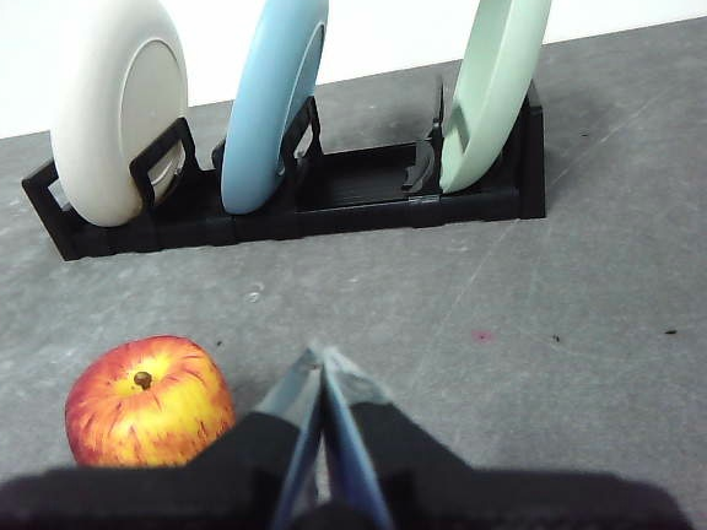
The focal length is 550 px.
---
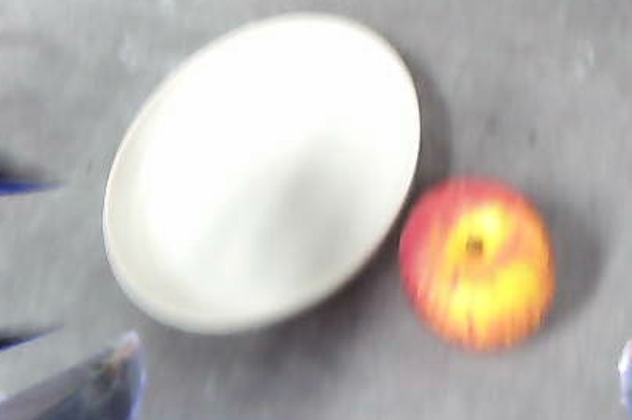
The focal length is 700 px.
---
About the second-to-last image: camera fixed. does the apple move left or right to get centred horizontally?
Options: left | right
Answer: right
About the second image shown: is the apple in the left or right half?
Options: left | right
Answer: right
